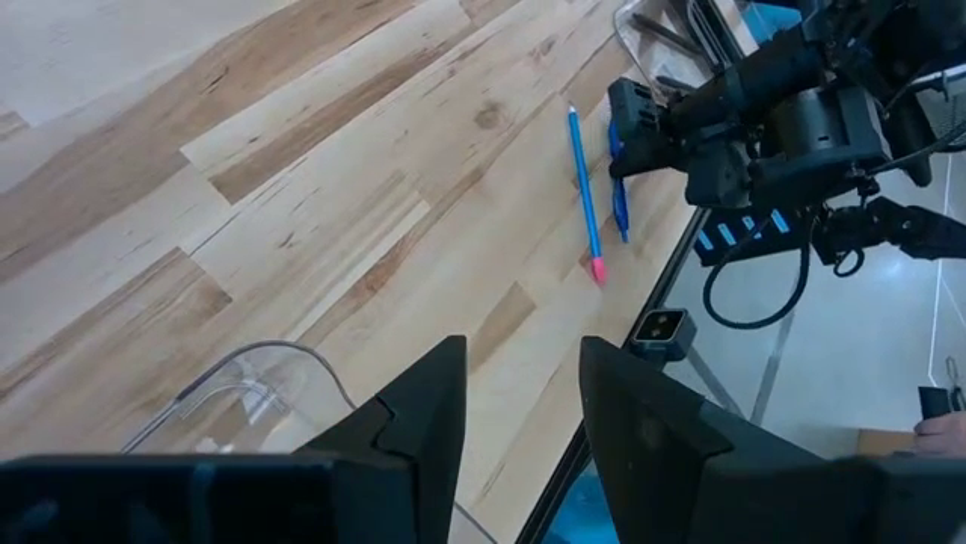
1. How much more forward travel do the fingers need to be level with the blue pencil seen at (x=598, y=269)? Answer in mm. Just the number.
356
2. How much left-right adjustment before the fingers are lined up with the blue pencil seen at (x=598, y=269)? Answer in mm. Just the number. Count right as positive.
98
